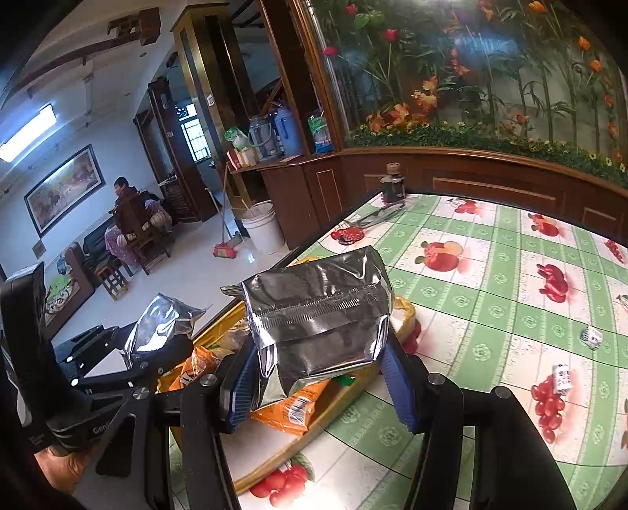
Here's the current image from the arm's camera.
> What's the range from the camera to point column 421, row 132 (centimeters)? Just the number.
100.4
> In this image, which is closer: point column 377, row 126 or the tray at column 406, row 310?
tray at column 406, row 310
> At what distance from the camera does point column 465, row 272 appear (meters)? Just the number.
0.316
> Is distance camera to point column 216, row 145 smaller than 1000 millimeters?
No
